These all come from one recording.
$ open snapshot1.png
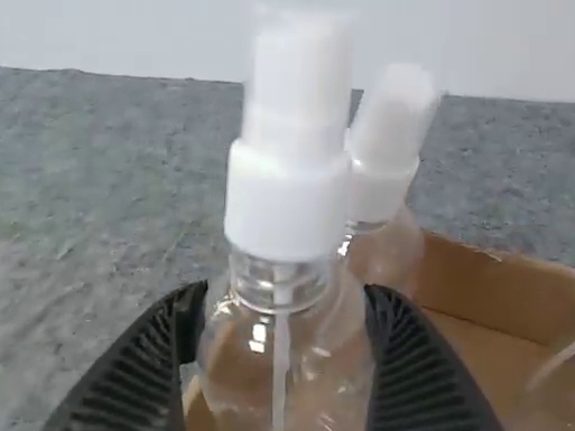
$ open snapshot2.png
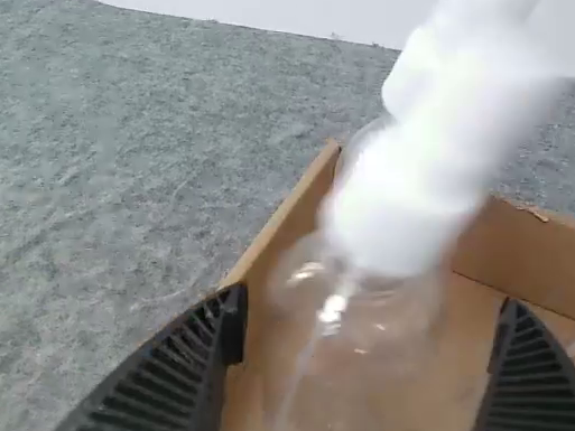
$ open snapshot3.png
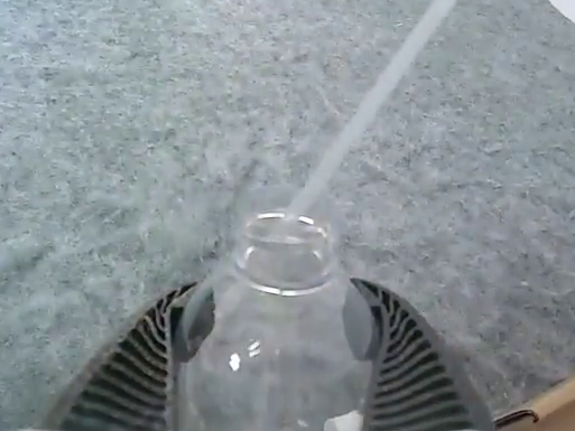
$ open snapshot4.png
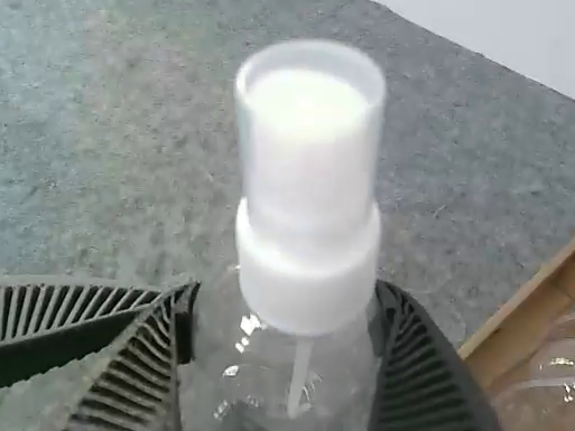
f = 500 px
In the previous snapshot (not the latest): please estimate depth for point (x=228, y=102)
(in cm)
around 29.4 cm
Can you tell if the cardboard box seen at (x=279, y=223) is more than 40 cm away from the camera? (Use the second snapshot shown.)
no
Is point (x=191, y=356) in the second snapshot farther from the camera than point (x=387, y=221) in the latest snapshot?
no
